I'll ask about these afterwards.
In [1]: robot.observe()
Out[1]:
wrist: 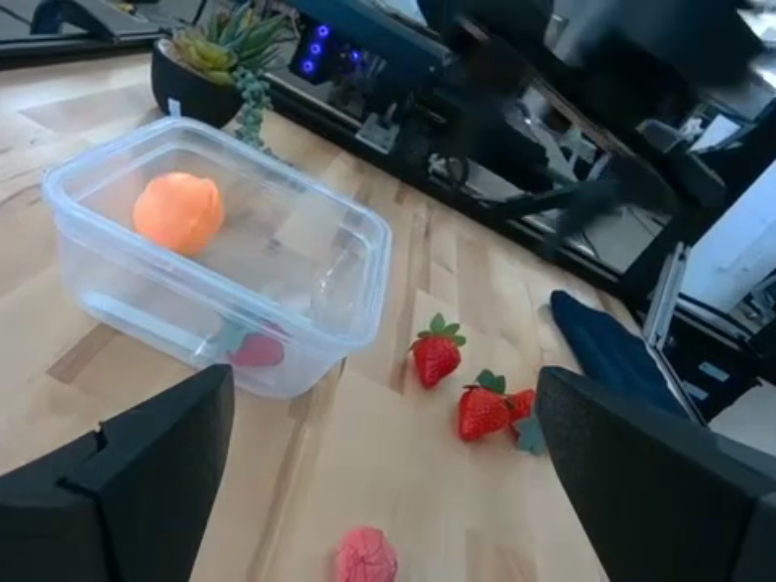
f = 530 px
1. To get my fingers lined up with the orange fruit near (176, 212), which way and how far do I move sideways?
left 10.9 cm
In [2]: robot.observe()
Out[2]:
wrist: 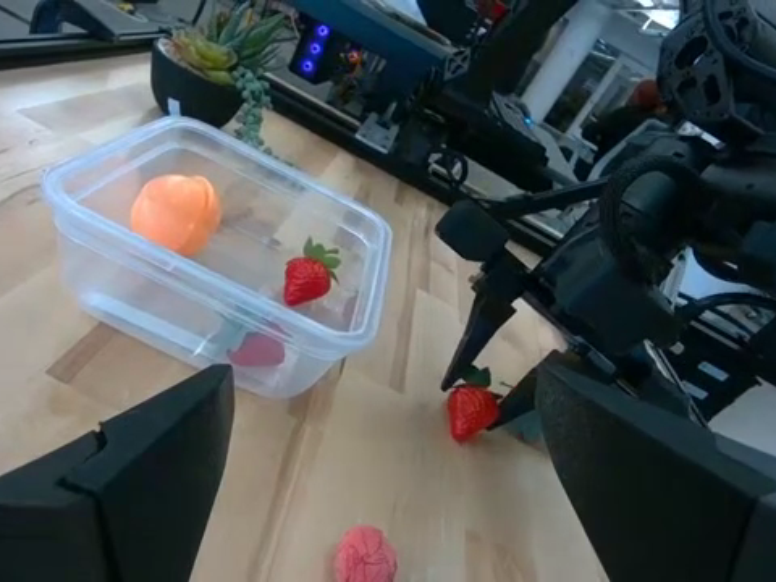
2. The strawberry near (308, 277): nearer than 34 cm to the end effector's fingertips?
yes
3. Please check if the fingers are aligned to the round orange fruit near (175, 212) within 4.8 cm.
no
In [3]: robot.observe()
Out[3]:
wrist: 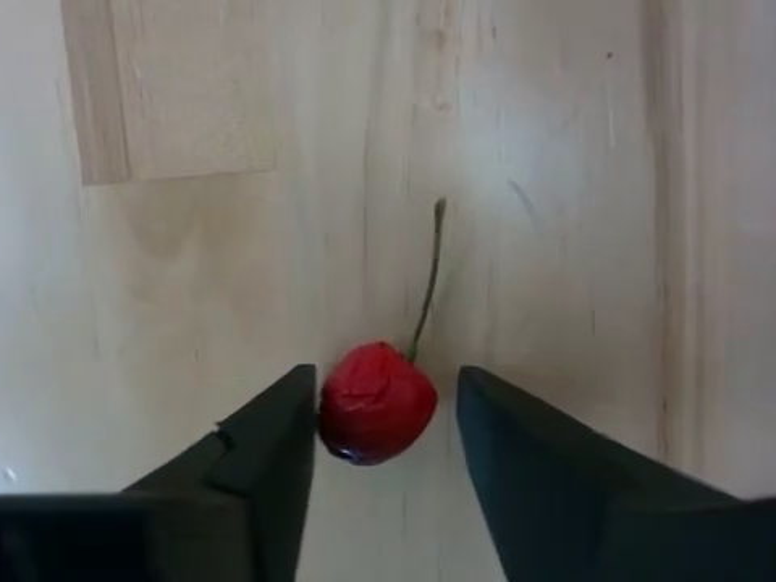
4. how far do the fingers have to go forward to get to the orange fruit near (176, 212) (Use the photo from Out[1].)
~21.6 cm
